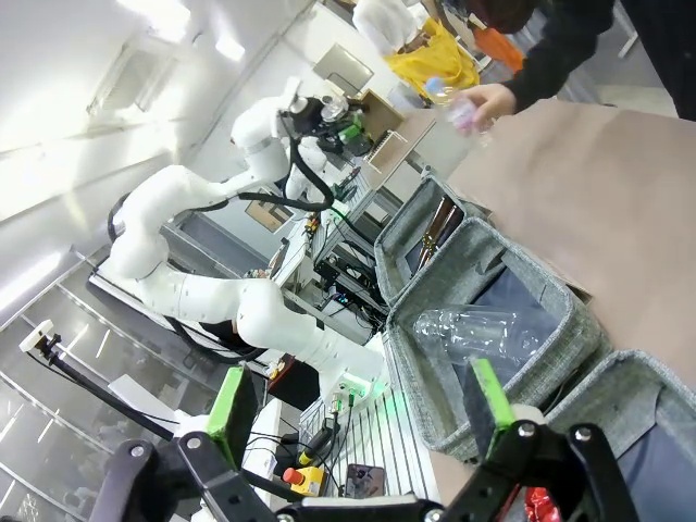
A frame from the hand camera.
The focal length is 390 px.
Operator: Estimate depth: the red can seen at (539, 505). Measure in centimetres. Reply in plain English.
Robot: The red can seen at (539, 505) sits 26.4 centimetres from the camera.
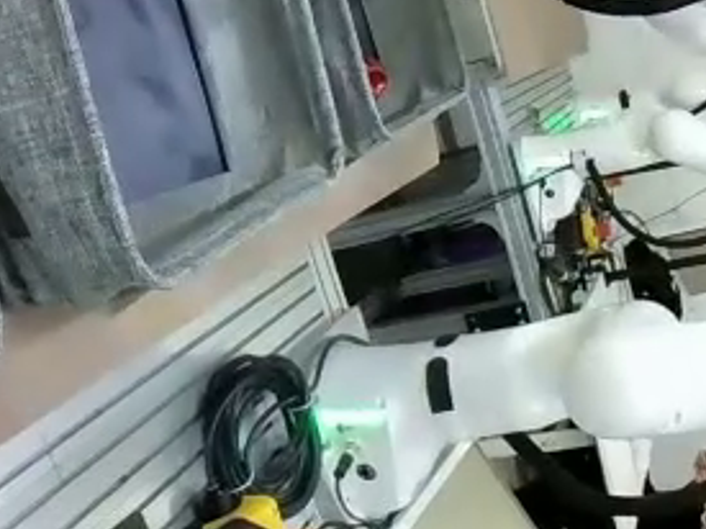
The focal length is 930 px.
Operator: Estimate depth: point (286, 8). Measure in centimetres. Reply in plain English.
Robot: Point (286, 8) sits 65.8 centimetres from the camera.
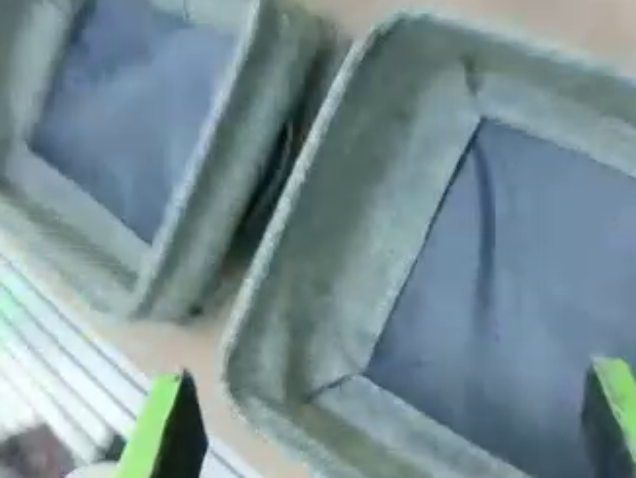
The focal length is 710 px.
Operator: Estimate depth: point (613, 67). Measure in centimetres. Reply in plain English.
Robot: Point (613, 67) sits 26.2 centimetres from the camera.
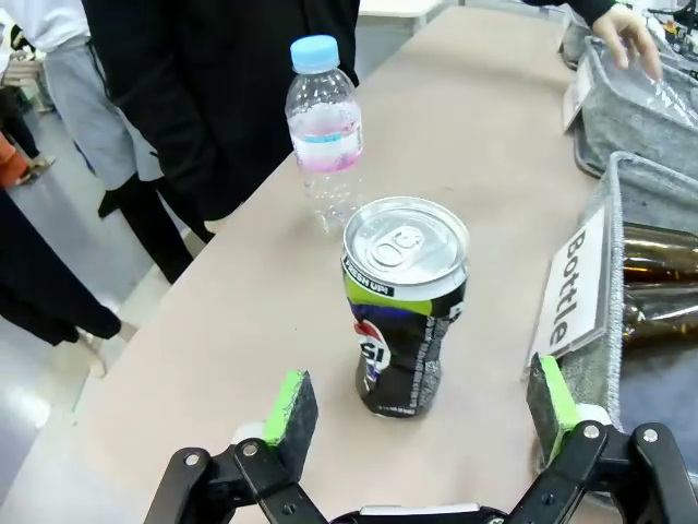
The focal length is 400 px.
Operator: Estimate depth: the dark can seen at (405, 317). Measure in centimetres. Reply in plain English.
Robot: The dark can seen at (405, 317) sits 16.6 centimetres from the camera.
